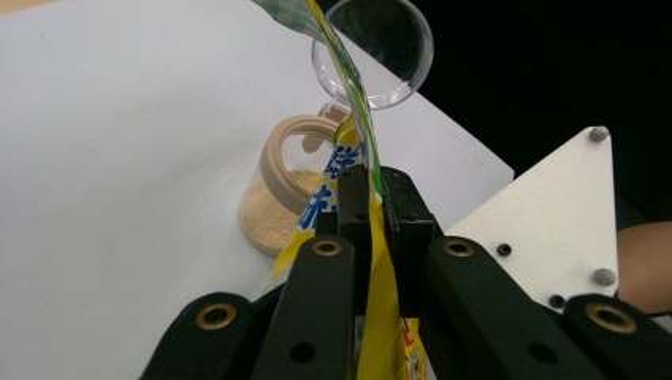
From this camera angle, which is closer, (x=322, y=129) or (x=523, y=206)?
(x=523, y=206)

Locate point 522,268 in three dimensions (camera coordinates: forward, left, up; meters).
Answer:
(0.115, -0.062, -0.026)

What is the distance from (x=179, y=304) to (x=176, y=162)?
118 mm

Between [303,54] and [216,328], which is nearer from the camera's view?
[216,328]

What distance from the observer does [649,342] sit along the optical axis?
5.3cm

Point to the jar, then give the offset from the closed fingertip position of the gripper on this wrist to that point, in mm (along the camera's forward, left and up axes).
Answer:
(289, 186), offset (102, 39, 5)

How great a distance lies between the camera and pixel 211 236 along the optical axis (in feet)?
0.887

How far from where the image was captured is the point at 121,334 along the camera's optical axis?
8.47 inches

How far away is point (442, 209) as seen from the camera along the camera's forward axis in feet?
1.304

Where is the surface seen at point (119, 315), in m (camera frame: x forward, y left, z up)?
(0.219, 0.139, -0.081)

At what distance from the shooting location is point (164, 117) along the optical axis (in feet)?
1.000

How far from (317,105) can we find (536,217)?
31.0cm

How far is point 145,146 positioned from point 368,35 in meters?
0.200

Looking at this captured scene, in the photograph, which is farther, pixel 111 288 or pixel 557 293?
pixel 111 288

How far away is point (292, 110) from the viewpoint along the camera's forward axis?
376 mm

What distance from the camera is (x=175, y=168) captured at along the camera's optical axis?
28.6 cm

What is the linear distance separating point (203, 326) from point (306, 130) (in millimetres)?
204

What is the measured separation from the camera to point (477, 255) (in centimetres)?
7.1
